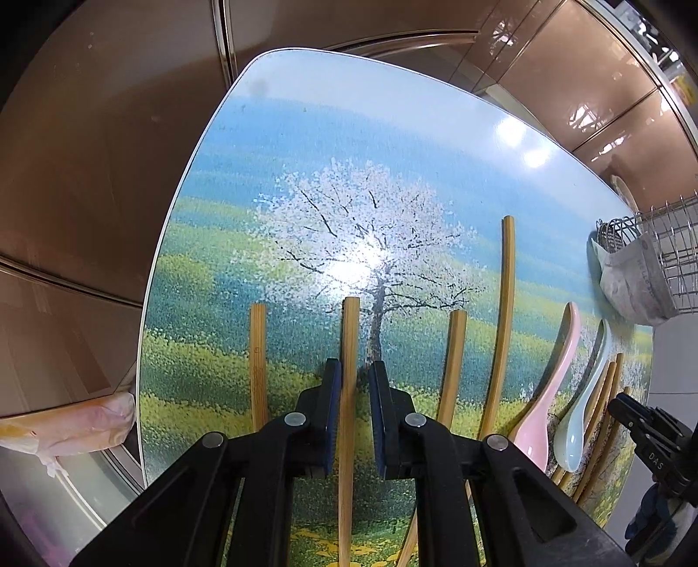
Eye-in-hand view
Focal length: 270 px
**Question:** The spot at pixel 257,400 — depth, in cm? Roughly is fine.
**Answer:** 12 cm, roughly.

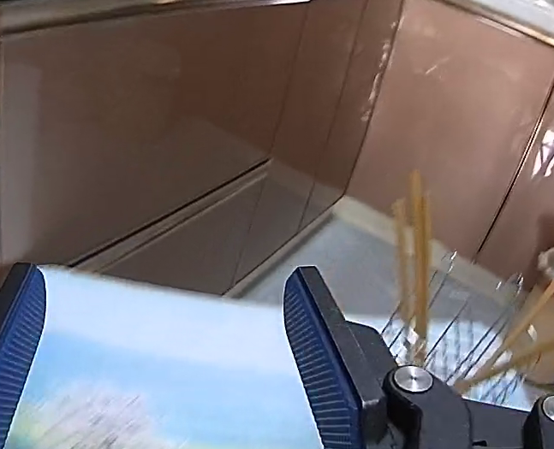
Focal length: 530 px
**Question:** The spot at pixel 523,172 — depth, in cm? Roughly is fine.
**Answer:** 130 cm, roughly.

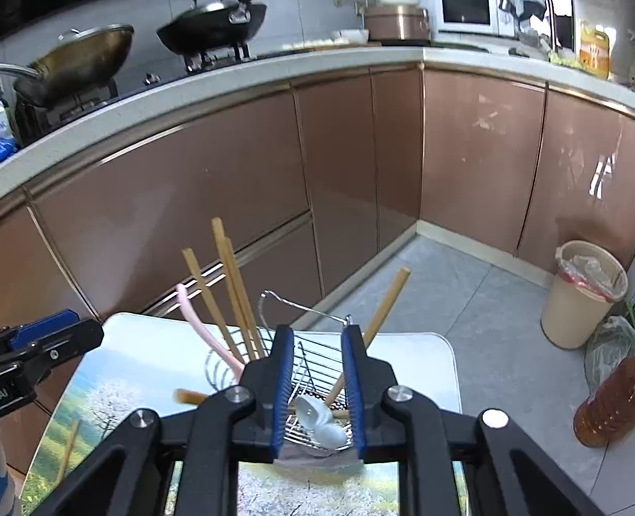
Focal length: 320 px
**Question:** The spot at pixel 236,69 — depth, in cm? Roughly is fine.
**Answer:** 50 cm, roughly.

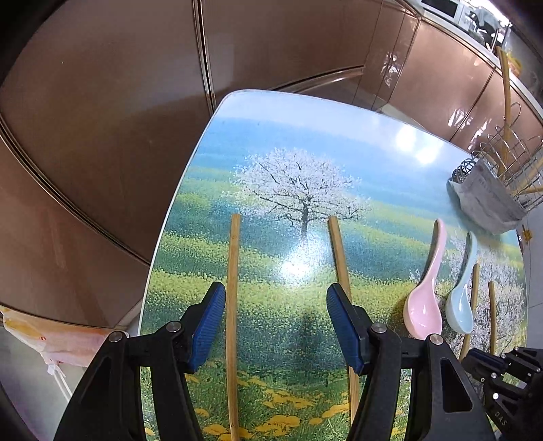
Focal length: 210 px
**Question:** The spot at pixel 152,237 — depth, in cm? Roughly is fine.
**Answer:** 38 cm, roughly.

